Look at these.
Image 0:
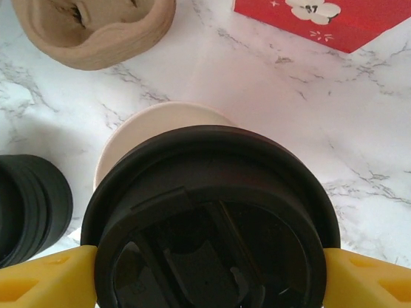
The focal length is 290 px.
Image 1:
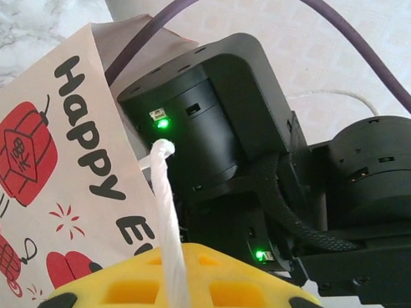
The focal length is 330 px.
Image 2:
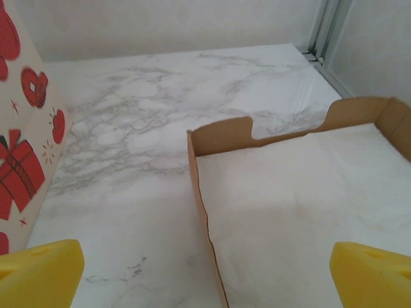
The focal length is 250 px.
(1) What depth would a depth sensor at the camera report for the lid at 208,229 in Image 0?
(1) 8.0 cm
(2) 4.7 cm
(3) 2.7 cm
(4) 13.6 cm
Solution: 1
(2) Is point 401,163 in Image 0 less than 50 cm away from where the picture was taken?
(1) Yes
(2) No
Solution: 1
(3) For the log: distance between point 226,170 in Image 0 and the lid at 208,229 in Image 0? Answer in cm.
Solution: 1.7 cm
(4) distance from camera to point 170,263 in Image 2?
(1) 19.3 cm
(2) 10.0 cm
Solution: 1
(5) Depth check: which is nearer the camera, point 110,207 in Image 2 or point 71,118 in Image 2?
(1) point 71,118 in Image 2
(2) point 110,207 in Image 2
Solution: 2
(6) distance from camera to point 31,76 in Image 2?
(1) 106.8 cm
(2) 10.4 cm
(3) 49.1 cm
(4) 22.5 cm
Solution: 4
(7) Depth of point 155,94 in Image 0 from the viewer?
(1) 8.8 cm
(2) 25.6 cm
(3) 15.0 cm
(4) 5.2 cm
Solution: 2
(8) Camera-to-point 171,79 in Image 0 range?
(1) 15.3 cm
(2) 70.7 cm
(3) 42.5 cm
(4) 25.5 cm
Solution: 4
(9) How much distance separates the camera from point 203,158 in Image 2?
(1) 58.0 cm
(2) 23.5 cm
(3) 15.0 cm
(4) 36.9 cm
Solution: 2
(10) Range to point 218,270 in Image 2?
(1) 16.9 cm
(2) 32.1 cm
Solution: 1
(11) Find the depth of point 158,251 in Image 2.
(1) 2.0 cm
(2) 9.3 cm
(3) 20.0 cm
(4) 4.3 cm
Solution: 3
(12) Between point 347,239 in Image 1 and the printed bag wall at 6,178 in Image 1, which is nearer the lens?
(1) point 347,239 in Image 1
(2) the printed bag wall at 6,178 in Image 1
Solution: 1
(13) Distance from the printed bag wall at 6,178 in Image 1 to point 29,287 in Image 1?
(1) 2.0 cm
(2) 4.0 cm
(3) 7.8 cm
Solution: 3
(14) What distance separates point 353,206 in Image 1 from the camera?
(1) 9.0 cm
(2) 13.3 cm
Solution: 2
